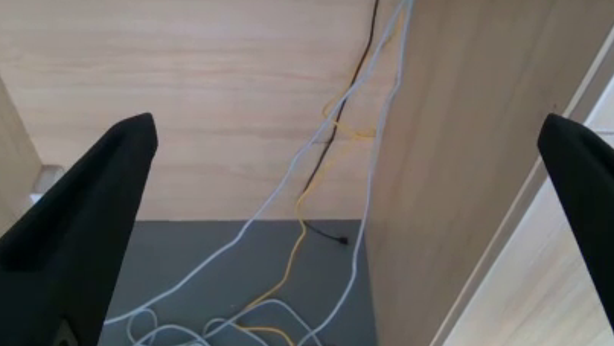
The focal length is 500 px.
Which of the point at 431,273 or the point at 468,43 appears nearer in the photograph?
the point at 468,43

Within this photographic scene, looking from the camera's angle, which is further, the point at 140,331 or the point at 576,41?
the point at 140,331

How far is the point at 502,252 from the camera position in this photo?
1.765ft

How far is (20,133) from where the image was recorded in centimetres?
101.6

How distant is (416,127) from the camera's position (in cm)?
81.4

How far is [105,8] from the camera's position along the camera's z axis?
0.841 m

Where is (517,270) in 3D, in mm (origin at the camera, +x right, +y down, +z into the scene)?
(233, 109, 566)

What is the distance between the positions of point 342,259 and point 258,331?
0.255m

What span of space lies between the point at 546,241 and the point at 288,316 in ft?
2.408

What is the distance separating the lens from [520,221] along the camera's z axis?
498 millimetres

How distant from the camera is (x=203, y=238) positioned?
4.062 feet

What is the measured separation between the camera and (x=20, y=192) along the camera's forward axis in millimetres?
1026

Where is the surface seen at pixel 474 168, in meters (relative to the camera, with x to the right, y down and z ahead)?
(0.197, -0.005, 0.598)

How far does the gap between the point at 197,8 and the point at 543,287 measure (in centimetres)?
66.5

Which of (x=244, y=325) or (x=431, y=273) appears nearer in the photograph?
(x=431, y=273)

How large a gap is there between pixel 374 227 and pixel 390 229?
0.481 ft

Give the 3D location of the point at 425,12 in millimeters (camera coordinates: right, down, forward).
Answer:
(178, -242, 756)

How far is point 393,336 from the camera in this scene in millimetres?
984

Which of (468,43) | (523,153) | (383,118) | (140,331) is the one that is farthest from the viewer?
(140,331)

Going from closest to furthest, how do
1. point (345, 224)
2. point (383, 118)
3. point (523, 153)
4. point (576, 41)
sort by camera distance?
1. point (576, 41)
2. point (523, 153)
3. point (383, 118)
4. point (345, 224)

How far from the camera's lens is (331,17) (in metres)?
0.853

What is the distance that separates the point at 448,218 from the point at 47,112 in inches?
31.75

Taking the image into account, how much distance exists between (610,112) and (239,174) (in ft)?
2.795
